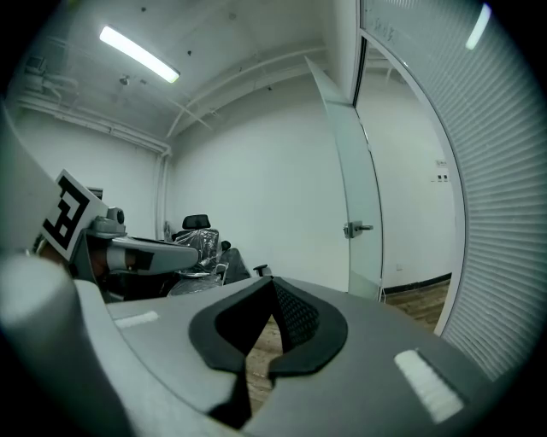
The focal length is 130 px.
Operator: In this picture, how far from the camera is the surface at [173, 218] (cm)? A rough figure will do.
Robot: It's about 219 cm away.
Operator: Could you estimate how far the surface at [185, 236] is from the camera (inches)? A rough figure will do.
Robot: Depth: 48 in.
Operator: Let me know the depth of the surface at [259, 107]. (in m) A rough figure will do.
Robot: The surface at [259, 107] sits about 1.63 m away.
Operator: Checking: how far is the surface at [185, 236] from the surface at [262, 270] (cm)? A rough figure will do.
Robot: roughly 100 cm
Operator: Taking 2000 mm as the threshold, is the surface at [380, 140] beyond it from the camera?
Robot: No.
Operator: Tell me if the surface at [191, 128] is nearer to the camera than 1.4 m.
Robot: No.
